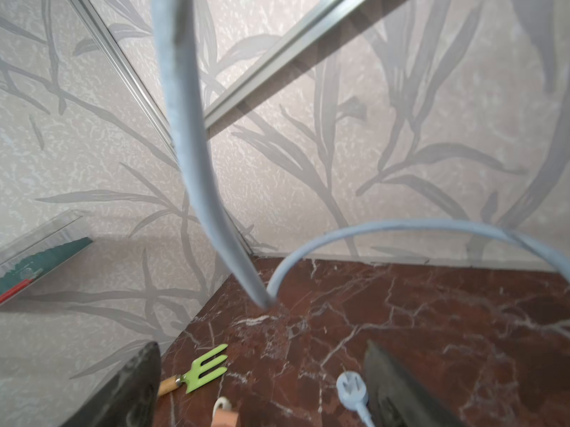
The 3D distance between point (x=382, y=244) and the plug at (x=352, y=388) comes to 0.264 meters.
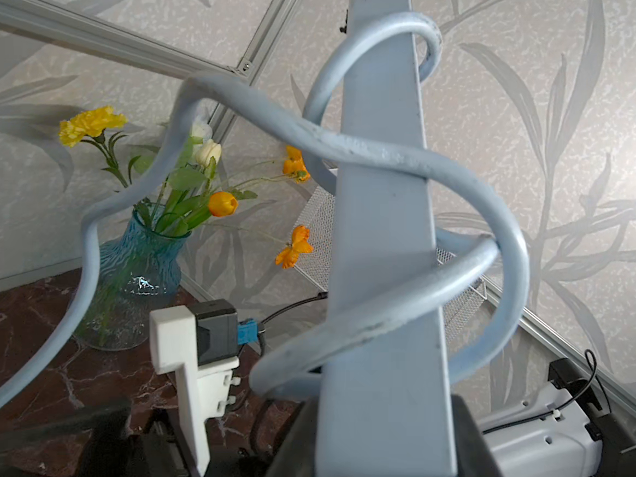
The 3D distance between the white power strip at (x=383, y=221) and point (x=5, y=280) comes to 0.735 meters.
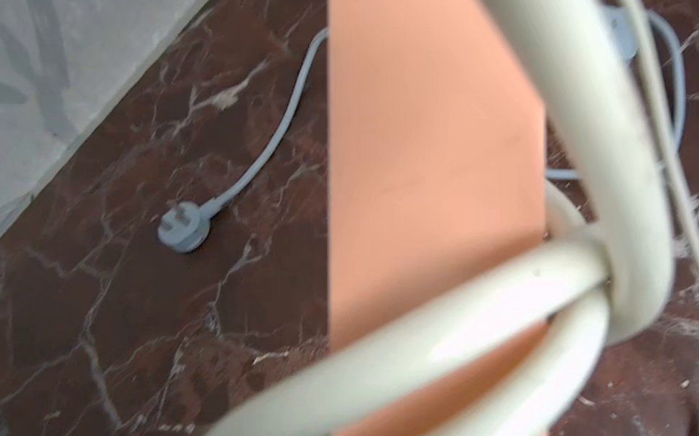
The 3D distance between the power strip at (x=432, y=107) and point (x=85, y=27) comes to 0.554 meters.
